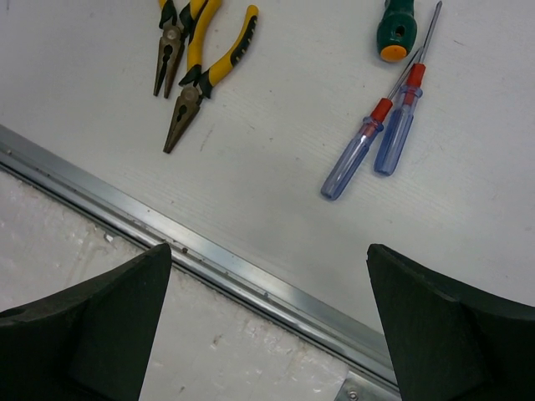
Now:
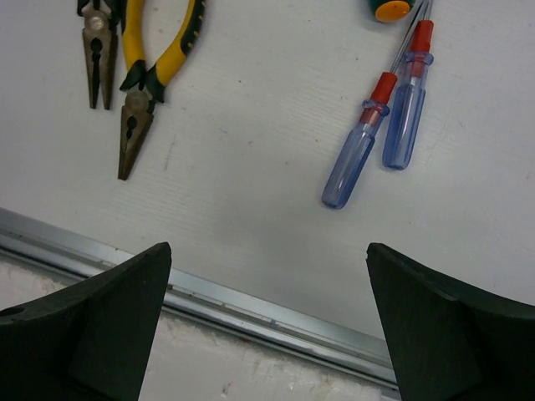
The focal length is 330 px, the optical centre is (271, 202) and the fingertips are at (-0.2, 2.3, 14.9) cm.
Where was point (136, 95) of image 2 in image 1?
[190, 90]
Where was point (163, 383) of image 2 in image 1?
[165, 326]
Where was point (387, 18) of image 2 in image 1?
[389, 58]
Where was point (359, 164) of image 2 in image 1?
[354, 166]
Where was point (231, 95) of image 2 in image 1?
[262, 101]
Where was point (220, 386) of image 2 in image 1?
[212, 337]
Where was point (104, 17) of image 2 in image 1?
[177, 31]
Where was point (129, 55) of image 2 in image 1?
[191, 60]
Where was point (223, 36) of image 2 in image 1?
[263, 56]
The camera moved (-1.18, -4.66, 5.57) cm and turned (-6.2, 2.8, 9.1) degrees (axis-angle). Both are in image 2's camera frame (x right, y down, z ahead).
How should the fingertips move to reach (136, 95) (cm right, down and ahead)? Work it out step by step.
Match in image 1: (190, 90)
Lens distortion: small
With the camera's turn undone = (190, 90) rotated by (6.2, -2.8, -9.1) degrees = (148, 63)
Disparity in y = 63 - 95 = -32 px
Pixels from centre = 63 - 202 = -139 px
Depth = (focal length · move down - pixels from centre · move ahead) / disparity = (330 · (-4.66) - (-139) · 5.57) / (-32) = (-1537.8 - (-774.23)) / (-32) = -763.57 / (-32) = 23.9 cm
Right of the camera ≈ -9.9 cm
Down from the camera ≈ -7.9 cm
From the fingertips = (right, down, depth) - fingertips = (-9.9, -7.9, 23.9) - (-0.2, 2.3, 14.9) = (-9.7, -10.2, 9.0) cm
Would closing now pinch that exact spot? no
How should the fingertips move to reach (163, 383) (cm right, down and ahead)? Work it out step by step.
Match in image 1: (165, 326)
Lens distortion: small
With the camera's turn undone = (165, 326) rotated by (6.2, -2.8, -9.1) degrees = (169, 304)
Disparity in y = 304 - 383 = -79 px
Pixels from centre = 304 - 202 = 102 px
Depth = (focal length · move down - pixels from centre · move ahead) / disparity = (330 · (-4.66) - 102 · 5.57) / (-79) = (-1537.8 - 568.14) / (-79) = -2105.94 / (-79) = 26.7 cm
Right of the camera ≈ -8.9 cm
Down from the camera ≈ 14.8 cm
From the fingertips = (right, down, depth) - fingertips = (-8.9, 14.8, 26.7) - (-0.2, 2.3, 14.9) = (-8.7, 12.5, 11.8) cm
Would closing now pinch that exact spot? no
